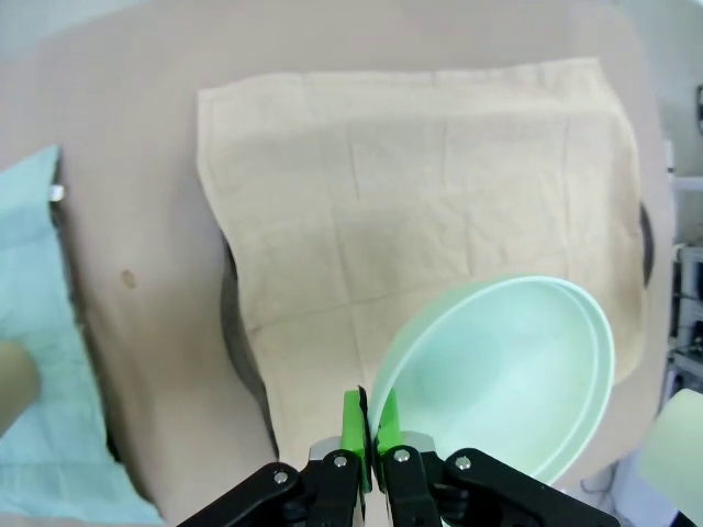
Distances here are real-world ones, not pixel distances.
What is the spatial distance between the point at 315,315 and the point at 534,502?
9.51 inches

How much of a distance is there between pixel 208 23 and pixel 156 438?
0.354m

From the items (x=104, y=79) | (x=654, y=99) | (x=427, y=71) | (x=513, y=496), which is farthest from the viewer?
(x=654, y=99)

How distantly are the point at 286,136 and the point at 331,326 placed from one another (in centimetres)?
15.0

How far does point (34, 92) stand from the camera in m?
0.233

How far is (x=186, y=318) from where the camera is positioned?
0.975ft

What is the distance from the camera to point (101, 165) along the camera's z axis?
0.857ft

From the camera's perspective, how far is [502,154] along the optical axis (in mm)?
338

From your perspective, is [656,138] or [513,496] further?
[656,138]

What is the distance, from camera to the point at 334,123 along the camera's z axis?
293mm

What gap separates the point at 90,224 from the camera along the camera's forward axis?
26.6cm

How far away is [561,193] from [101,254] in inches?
16.81

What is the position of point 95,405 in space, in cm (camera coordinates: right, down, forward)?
(-20.4, 10.9, 26.8)

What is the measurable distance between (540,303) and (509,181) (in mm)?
232

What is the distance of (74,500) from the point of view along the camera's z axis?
0.891 feet

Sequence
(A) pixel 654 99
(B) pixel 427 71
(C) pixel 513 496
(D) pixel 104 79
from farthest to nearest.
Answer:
(A) pixel 654 99, (B) pixel 427 71, (D) pixel 104 79, (C) pixel 513 496

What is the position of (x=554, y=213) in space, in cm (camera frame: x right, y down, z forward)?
(21.2, -5.9, 36.2)

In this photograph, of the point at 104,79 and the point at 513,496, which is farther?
the point at 104,79

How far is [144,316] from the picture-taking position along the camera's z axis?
0.946 ft

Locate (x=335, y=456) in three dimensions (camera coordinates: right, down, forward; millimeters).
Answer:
(-3, 52, 104)

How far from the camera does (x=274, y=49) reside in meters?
0.282

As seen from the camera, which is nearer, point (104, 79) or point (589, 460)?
point (104, 79)

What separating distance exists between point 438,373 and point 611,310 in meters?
0.377
